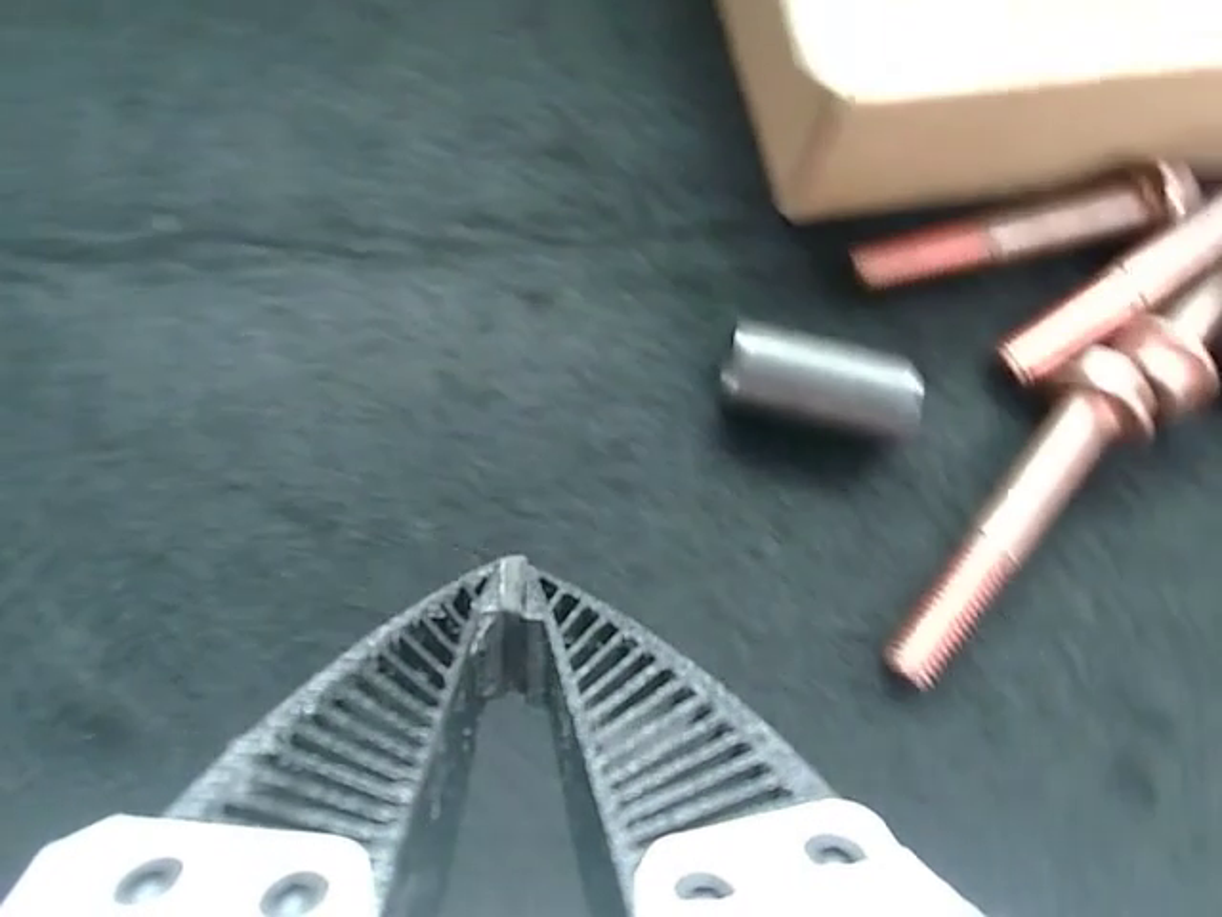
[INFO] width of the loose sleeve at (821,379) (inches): 0.6
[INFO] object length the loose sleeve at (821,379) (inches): 1.4
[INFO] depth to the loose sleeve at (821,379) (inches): 5.9
